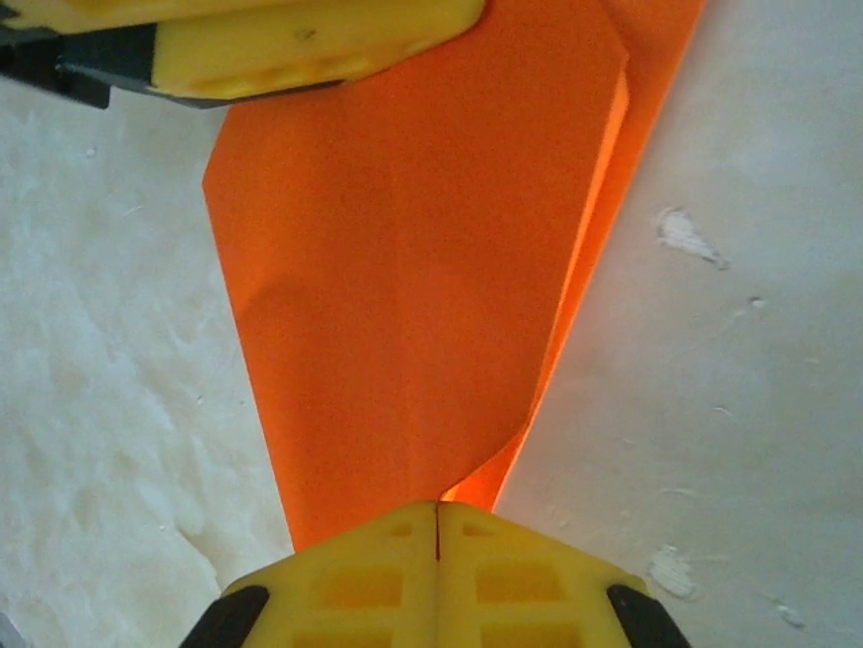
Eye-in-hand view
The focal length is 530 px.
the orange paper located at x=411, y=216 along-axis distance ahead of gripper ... 0.038 meters.
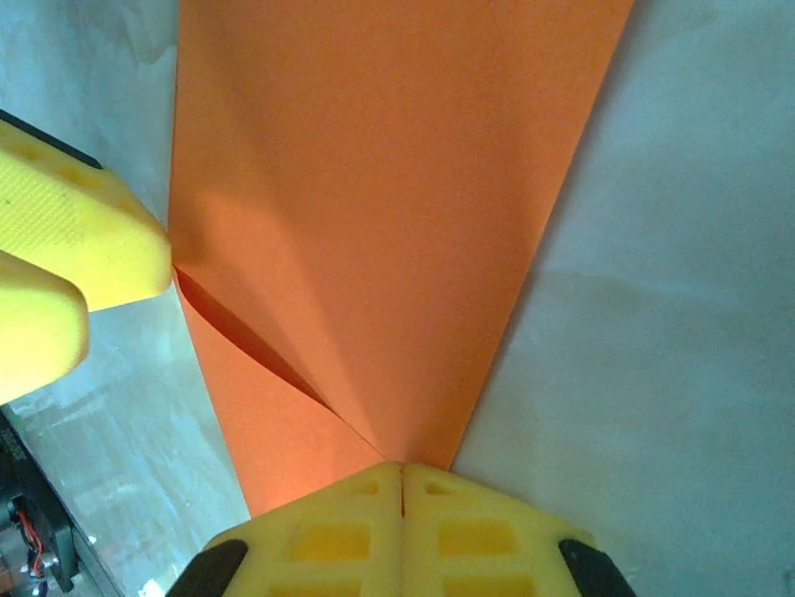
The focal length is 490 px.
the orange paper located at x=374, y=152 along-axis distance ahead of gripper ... 0.015 meters.
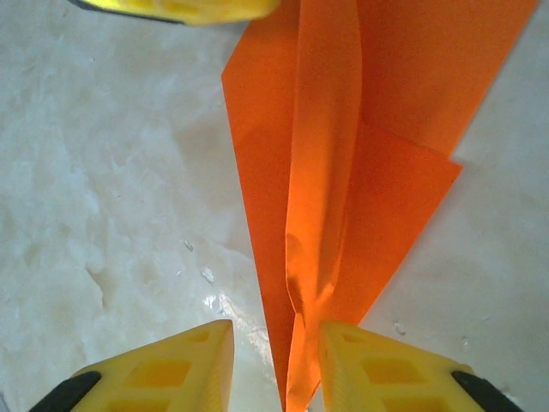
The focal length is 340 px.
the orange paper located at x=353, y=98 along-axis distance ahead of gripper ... 0.046 meters.
